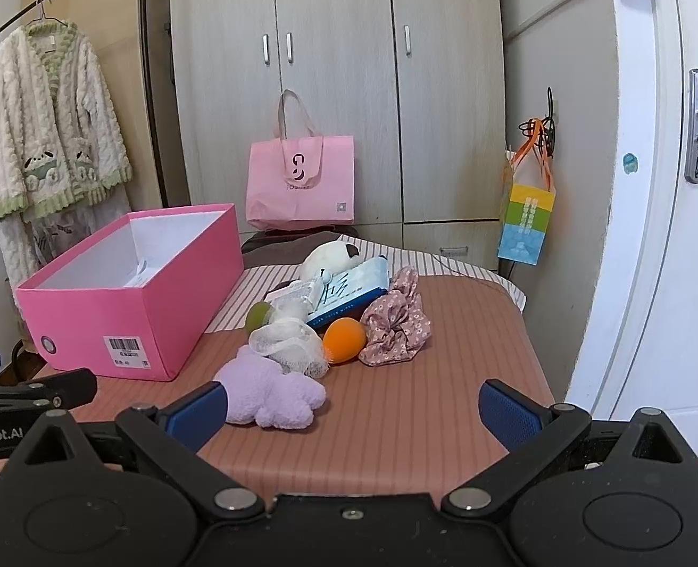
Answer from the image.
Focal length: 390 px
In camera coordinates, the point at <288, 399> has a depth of 31.0 cm.
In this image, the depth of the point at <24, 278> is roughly 92.8 cm.
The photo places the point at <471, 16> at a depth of 98.7 cm.
